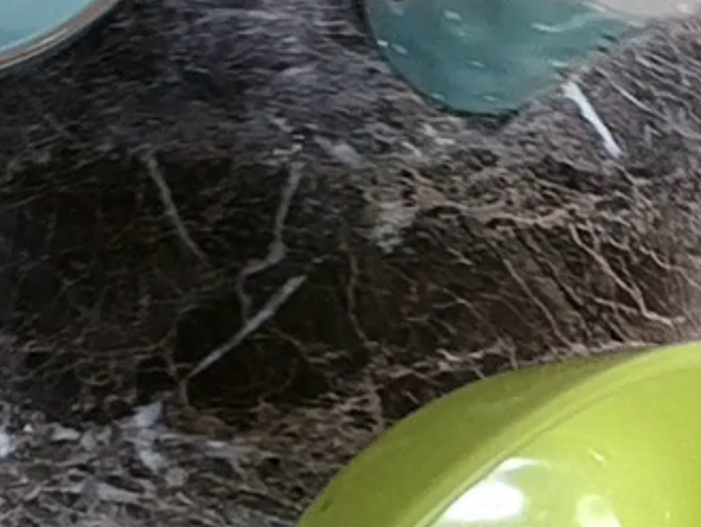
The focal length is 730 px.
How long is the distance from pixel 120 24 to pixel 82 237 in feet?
0.225

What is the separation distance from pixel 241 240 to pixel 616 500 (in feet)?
0.418

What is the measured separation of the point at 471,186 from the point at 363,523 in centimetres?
16.6

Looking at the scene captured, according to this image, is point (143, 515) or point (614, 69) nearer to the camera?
point (143, 515)

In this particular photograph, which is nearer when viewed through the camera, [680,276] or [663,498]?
[663,498]

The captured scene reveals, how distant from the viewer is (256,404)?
0.674 feet

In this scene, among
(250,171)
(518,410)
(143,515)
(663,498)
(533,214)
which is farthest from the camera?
(533,214)

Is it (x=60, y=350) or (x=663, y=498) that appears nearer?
(x=663, y=498)

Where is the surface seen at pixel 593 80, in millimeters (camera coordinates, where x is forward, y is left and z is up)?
(249, -88, 65)

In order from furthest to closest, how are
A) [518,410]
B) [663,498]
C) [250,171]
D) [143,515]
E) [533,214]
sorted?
[533,214] > [250,171] > [143,515] > [663,498] > [518,410]

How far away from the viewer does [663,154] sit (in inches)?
9.94

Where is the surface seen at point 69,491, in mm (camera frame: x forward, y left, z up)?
(189, 78, -65)

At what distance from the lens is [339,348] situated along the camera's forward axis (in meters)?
0.214

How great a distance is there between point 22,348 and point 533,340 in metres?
0.156

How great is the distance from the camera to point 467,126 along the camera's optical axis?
0.234m

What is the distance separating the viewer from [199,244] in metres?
0.208

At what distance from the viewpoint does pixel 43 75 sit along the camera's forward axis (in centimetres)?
20.4

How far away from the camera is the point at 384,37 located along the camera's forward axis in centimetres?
21.9

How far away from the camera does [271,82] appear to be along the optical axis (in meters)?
0.220

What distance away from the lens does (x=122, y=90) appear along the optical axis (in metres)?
0.209

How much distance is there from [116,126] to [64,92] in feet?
0.064

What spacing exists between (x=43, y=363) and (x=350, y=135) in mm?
114

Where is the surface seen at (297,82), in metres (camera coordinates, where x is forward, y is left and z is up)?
(0.222, 0.016, 0.056)
